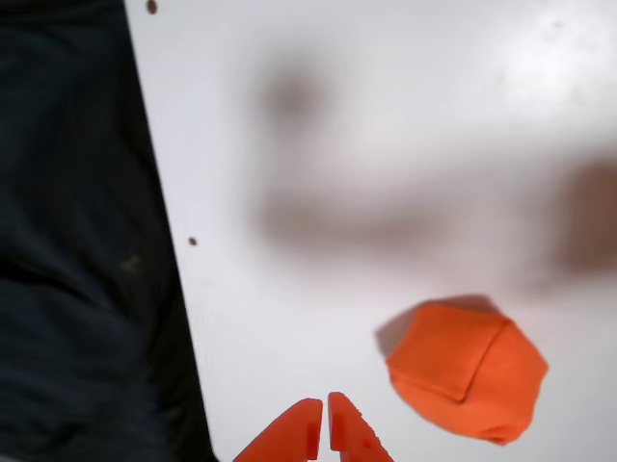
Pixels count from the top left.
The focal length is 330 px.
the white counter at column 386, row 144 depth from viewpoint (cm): 21
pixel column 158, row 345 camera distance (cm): 47
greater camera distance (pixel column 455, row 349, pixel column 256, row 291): pixel column 256, row 291
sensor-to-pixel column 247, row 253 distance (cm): 27
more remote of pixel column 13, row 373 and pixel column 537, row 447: pixel column 13, row 373
